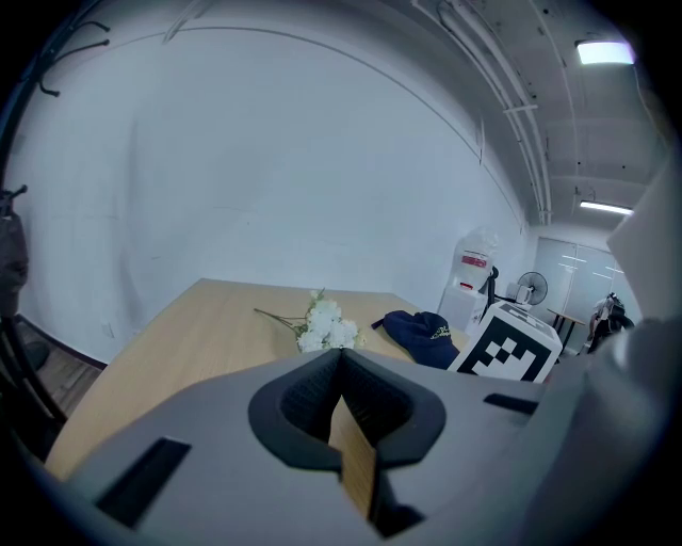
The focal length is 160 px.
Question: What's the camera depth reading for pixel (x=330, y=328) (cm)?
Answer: Somewhere near 29.8 centimeters.

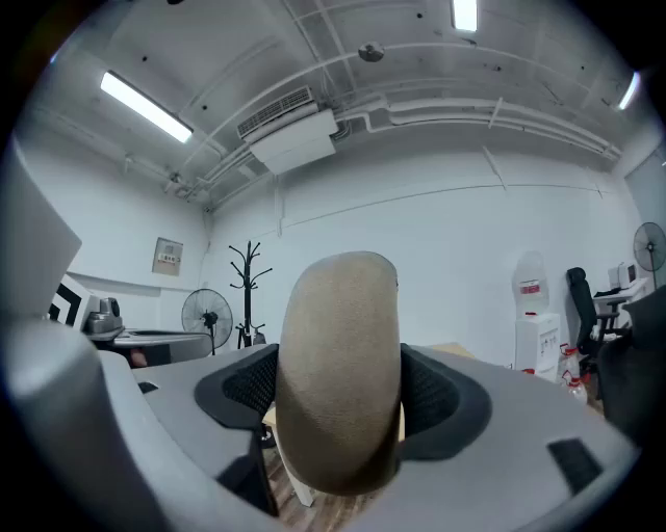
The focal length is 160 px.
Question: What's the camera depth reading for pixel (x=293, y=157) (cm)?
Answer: Somewhere near 184.1 centimeters.

